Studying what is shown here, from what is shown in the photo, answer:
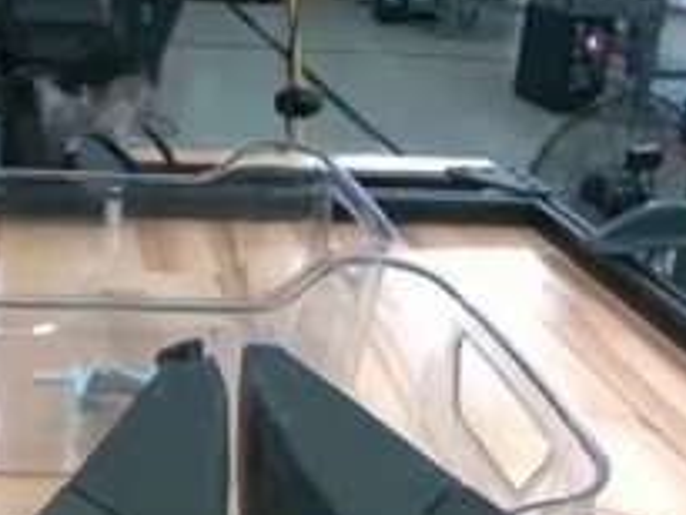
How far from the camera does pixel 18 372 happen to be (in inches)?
20.46

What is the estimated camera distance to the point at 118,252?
26.74 inches

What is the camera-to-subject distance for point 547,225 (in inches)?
32.36

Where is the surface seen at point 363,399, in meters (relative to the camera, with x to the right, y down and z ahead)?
(0.007, 0.068, 0.541)

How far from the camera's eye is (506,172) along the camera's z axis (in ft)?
2.949

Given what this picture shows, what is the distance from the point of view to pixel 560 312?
68.6 centimetres

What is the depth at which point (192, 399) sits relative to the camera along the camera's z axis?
8.9cm

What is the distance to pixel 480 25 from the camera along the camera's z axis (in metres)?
5.080

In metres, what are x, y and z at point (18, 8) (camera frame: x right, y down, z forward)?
(-0.209, -0.161, 0.668)

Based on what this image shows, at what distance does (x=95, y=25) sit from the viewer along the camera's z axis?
69.4 cm

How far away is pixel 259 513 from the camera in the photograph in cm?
9.1
